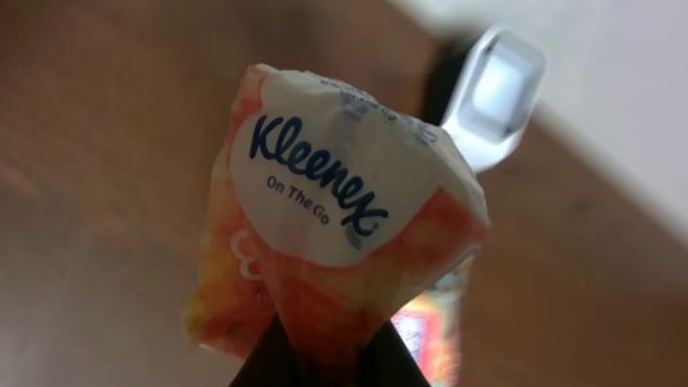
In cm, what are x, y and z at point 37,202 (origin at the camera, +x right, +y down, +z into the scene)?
(-21.4, 0.6, 27.6)

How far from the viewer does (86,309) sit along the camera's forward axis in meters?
0.285

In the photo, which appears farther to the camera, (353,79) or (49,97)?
(353,79)

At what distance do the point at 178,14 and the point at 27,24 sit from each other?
10.8 cm

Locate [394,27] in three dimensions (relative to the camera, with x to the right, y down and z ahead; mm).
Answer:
(53, -178, 442)

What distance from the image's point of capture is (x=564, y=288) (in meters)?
0.536

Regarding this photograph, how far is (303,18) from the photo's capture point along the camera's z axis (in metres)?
0.391

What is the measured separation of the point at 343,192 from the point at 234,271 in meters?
0.036

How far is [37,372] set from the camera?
0.881ft

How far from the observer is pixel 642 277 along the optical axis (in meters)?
0.621

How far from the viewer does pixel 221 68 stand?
0.348 metres

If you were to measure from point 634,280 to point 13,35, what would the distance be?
2.514 feet

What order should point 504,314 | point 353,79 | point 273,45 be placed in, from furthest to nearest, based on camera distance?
point 504,314 → point 353,79 → point 273,45

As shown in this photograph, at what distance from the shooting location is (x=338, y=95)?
0.083m

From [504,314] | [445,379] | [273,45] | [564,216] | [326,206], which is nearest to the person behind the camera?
[326,206]

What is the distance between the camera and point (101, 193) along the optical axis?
0.972ft

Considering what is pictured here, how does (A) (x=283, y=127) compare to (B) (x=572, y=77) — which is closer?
(A) (x=283, y=127)

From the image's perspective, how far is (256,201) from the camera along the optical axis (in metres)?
0.081

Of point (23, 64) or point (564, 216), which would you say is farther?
point (564, 216)

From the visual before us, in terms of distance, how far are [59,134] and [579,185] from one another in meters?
0.593

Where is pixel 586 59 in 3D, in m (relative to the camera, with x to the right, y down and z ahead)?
(0.259, -0.144, 0.453)

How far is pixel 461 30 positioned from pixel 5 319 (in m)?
0.495

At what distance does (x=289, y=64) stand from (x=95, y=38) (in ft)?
0.523
